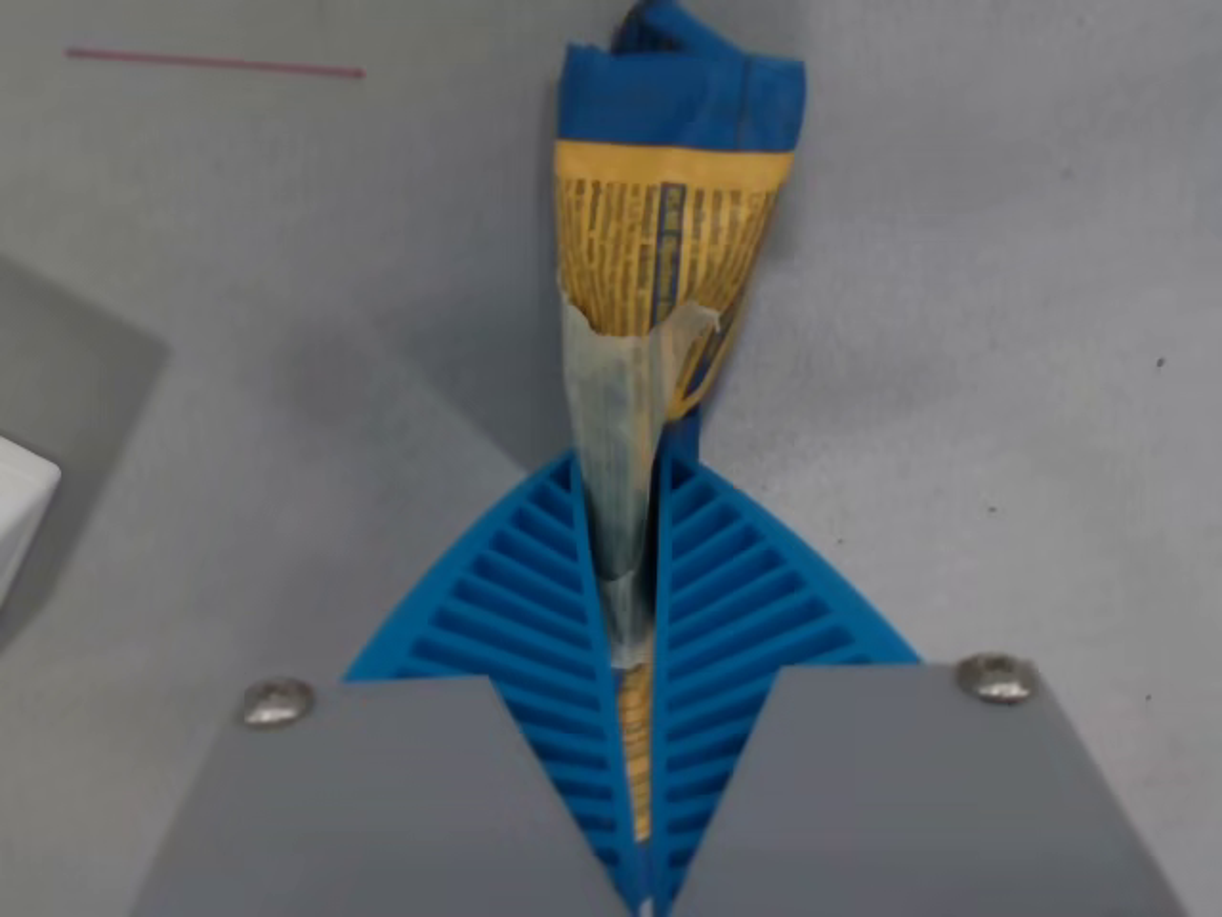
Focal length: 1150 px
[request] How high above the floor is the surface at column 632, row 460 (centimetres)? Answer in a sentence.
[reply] It's 4.1 cm up.
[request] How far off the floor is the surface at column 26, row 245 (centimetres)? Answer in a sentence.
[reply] It's 0.0 cm up.
